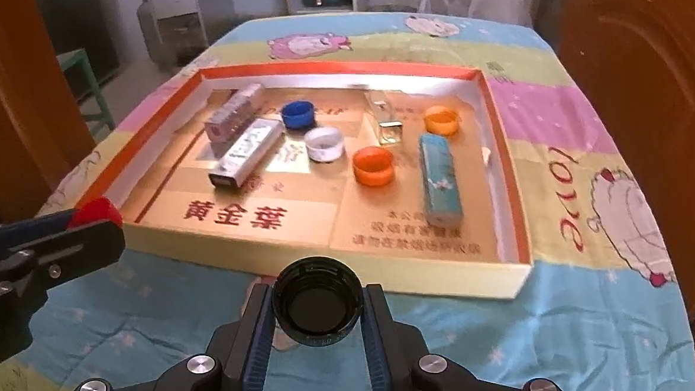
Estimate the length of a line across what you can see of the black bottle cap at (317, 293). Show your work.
Real size ≈ 3.1 cm
Opposite edges: (317, 257), (317, 345)
Apparent size = 345 - 257 = 88 px
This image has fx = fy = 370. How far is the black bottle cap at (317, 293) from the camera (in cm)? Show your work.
Distance = focal length * real size / apparent size = 370 * 3.1 / 88 = 13.0 cm
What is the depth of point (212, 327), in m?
0.19
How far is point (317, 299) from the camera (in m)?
0.12
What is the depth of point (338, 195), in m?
0.25
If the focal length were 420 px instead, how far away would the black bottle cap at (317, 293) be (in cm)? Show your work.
Distance = focal length * real size / apparent size = 420 * 3.1 / 88 = 14.8 cm
